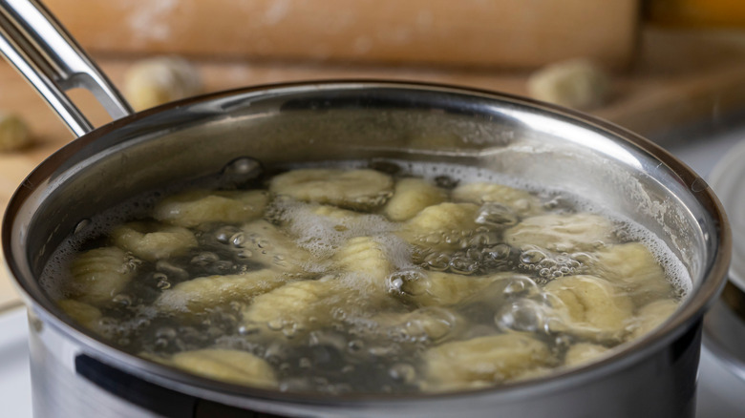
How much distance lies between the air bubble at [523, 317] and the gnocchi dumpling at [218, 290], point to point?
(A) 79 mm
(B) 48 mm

A

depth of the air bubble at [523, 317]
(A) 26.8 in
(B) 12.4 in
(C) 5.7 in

B

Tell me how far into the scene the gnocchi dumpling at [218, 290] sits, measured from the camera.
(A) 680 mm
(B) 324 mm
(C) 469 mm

B

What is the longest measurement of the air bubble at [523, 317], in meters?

0.013 m

